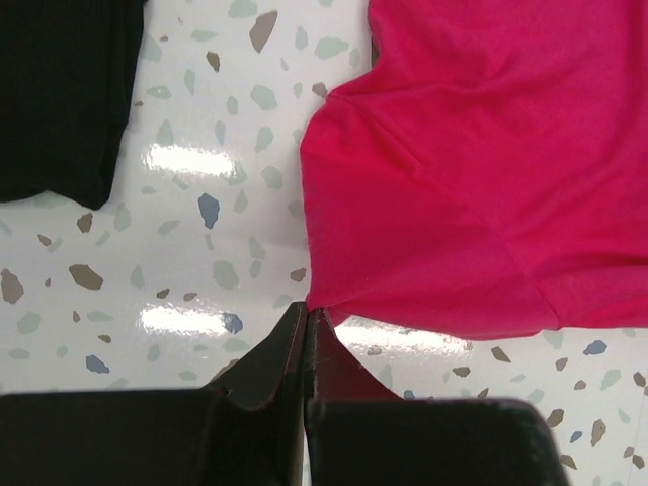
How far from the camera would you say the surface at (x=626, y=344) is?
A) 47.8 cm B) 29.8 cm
B
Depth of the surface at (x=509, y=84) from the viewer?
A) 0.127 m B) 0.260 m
B
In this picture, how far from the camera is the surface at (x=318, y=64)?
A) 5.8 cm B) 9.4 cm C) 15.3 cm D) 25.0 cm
D
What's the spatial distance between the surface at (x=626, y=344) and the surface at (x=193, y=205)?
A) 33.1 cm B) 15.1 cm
A
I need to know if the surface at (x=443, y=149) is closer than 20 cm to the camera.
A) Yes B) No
B
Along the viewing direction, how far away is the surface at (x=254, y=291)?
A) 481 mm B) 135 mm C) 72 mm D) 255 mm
D
